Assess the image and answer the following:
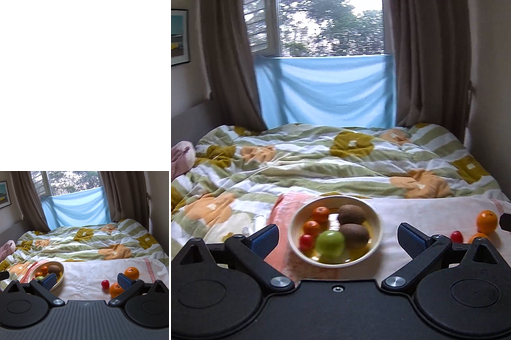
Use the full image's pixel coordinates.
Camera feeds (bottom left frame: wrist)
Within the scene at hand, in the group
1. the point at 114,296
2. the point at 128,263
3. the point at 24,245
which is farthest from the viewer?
the point at 24,245

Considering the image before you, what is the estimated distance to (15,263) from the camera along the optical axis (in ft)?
2.984

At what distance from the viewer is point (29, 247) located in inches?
44.50

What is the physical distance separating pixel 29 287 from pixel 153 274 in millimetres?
419

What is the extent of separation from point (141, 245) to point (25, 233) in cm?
159.5

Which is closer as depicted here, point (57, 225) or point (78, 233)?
point (78, 233)

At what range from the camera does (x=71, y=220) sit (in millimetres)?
1623

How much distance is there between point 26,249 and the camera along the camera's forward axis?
110.8cm

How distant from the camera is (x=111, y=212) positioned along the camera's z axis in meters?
1.246

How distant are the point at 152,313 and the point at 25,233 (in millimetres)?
1680

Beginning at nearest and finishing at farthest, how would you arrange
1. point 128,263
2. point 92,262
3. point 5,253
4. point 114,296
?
point 114,296
point 128,263
point 92,262
point 5,253

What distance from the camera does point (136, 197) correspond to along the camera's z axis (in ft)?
3.377

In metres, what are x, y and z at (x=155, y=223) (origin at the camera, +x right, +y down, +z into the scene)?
(0.947, -0.415, 0.988)

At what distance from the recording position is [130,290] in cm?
7.1

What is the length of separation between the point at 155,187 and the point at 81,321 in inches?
53.57

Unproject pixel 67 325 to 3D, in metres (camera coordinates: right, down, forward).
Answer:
(-0.009, 0.036, 0.040)

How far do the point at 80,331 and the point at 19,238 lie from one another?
169.4 cm

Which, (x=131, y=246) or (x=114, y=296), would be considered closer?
(x=114, y=296)

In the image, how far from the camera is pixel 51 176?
1.206m

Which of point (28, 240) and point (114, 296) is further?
point (28, 240)

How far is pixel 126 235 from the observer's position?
0.892 metres

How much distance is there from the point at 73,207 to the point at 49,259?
3.342 ft

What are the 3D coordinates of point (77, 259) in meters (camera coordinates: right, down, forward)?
(-0.057, 0.037, 0.825)
